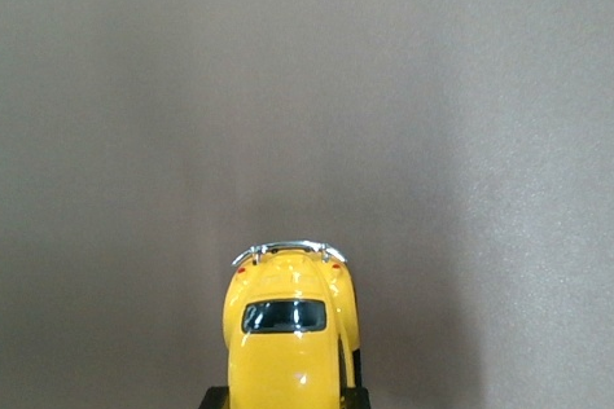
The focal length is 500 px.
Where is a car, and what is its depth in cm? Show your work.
Location: (289, 320)
Endpoints: (229, 385), (354, 385)
Span in pixels = 354 − 229 = 125 px
Real span ≈ 3.9 cm
Depth = focal length × real span / span in pixels = 500 × 3.9 / 125 = 15.6 cm
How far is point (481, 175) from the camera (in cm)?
17.6
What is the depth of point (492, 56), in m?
0.18
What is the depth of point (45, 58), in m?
0.21
